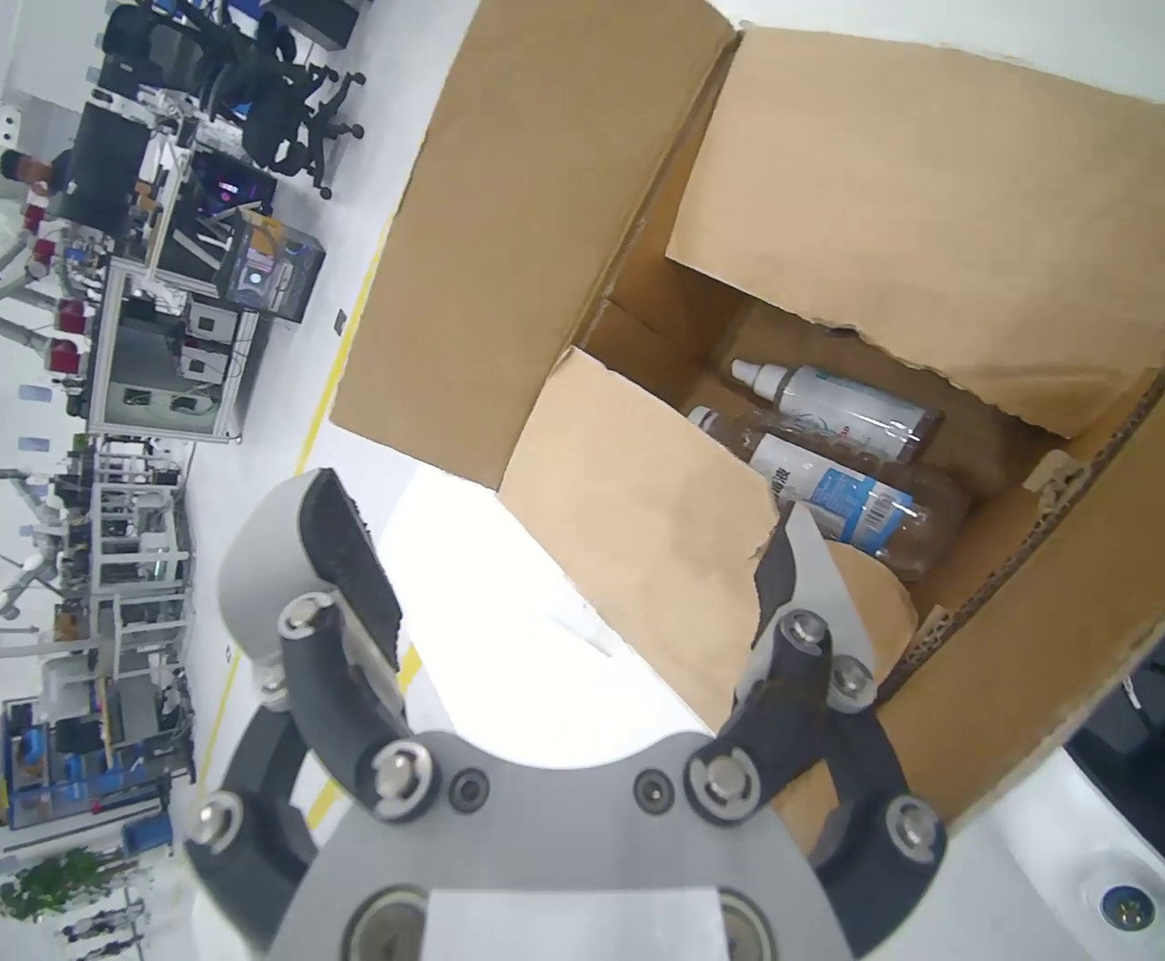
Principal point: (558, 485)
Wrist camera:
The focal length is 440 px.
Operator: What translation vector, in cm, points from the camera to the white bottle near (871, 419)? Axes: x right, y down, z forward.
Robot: (19.6, -4.2, 27.4)
